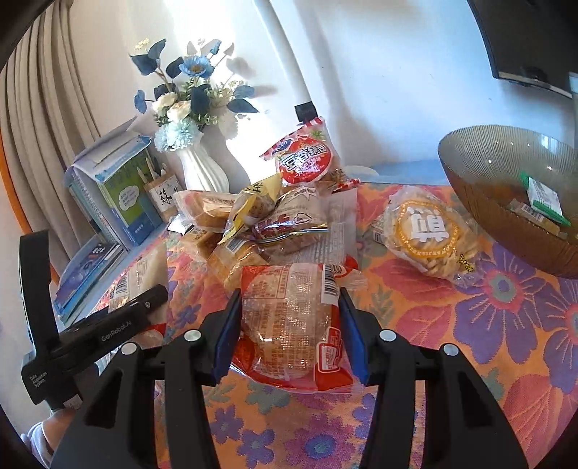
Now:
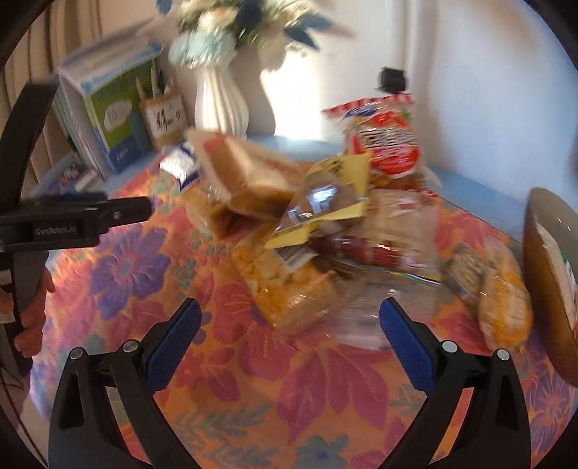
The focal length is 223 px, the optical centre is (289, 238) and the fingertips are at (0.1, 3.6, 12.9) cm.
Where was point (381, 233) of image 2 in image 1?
[280, 213]
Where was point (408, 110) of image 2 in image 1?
[318, 129]
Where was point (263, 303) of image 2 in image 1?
[220, 277]
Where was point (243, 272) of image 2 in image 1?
[213, 267]
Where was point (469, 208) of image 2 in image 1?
[405, 181]
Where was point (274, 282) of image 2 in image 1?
[226, 264]
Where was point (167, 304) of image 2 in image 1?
[174, 308]
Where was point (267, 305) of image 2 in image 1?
[222, 277]
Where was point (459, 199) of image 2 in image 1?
[398, 179]
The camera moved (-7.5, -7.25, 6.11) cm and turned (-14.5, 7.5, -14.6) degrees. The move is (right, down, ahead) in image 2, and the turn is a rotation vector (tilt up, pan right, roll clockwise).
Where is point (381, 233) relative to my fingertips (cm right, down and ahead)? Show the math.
Same point in image 1: (280, 213)
Lens distortion: small
Without the rotation = (280, 213) rotated by (14.5, -7.5, 14.6) degrees = (264, 147)
Shift in x = 264 − 381 = -117 px
Pixels from centre = 264 − 289 = -25 px
Depth = (focal length × move right − pixels from centre × move ahead) / shift = (223 × (-7.5) − (-25) × 6.11) / (-117) = (-1672.5 − (-152.75)) / (-117) = -1519.75 / (-117) = 13.0 cm
Right of the camera ≈ 5.7 cm
Down from the camera ≈ -0.3 cm
From the fingertips = (right, down, depth) − fingertips = (5.7, -0.3, 13.0) − (0.1, 3.6, 12.9) = (5.6, -3.9, 0.1) cm
Between the fingers? no
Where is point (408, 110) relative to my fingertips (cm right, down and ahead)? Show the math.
Same point in image 1: (318, 129)
Lens distortion: too large to triangulate
Depth ≈ 18.5 cm
Right of the camera ≈ 12.7 cm
Down from the camera ≈ -13.7 cm
From the fingertips = (right, down, depth) − fingertips = (12.7, -13.7, 18.5) − (0.1, 3.6, 12.9) = (12.6, -17.3, 5.6) cm
Between the fingers? no
